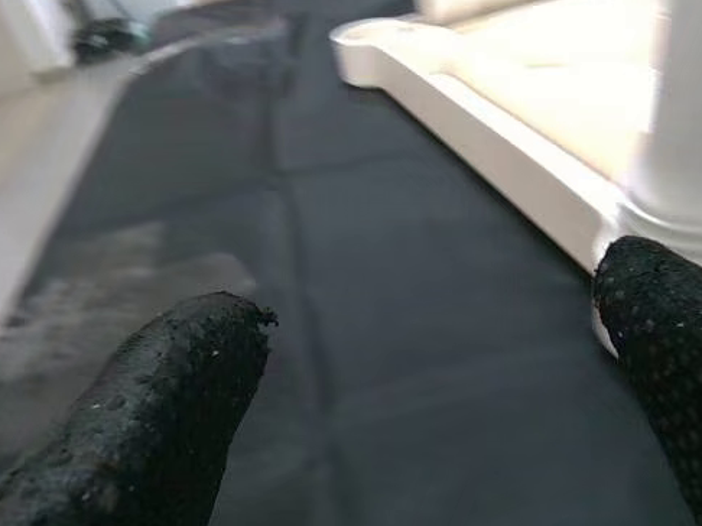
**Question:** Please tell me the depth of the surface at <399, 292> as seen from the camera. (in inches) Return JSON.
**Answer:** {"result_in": 10.4}

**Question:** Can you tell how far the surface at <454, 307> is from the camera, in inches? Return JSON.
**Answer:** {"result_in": 9.8}

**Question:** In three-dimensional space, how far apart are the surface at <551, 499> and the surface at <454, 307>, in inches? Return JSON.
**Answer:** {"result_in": 3.6}

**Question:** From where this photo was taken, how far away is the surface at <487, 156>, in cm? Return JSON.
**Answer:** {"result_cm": 30.3}

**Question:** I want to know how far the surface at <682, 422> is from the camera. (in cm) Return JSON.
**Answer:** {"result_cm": 7.5}

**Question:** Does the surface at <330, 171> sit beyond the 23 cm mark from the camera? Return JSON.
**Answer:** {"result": true}

